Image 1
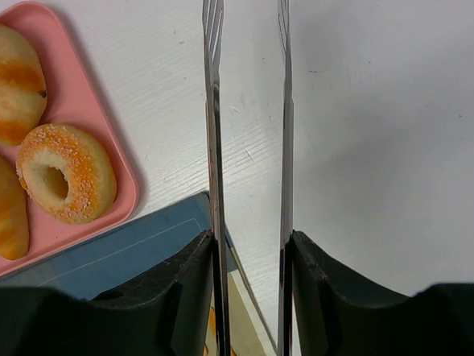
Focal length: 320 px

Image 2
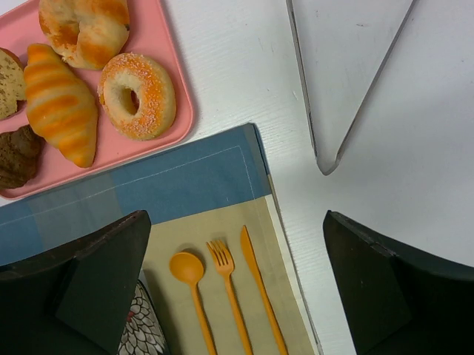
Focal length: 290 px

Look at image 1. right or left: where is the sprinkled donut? left
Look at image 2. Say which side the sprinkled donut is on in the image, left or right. left
